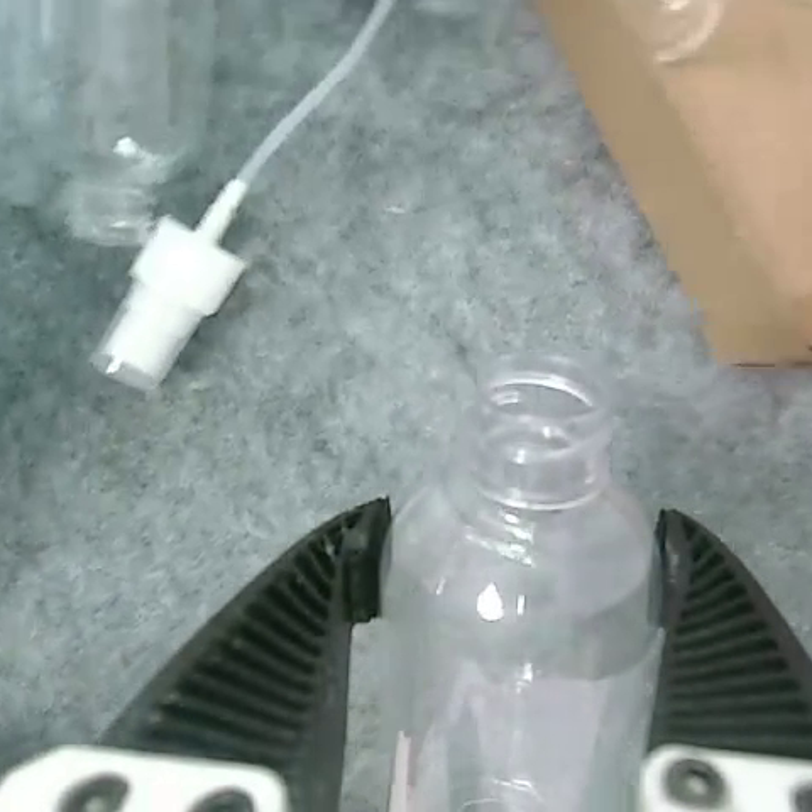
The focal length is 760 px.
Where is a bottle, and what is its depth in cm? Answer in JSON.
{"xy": [141, 51], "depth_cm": 20.6}
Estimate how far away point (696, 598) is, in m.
0.109
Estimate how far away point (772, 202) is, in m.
0.233
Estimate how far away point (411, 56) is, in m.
0.217
